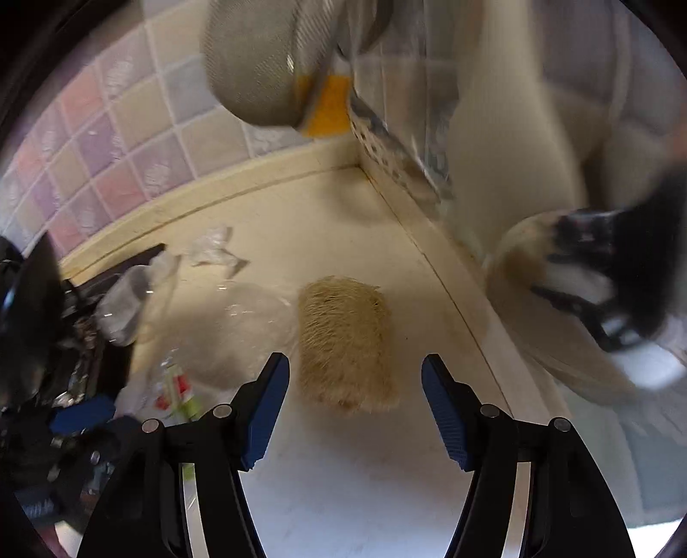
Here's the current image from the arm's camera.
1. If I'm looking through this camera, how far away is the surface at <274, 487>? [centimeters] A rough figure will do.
13 cm.
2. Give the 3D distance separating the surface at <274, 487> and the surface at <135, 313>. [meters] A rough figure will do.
0.24 m.
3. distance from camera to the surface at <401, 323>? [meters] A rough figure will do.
0.20 m.
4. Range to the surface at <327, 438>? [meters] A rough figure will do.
0.16 m.
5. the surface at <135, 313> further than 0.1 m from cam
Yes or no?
Yes.
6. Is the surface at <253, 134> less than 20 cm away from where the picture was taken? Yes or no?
No.
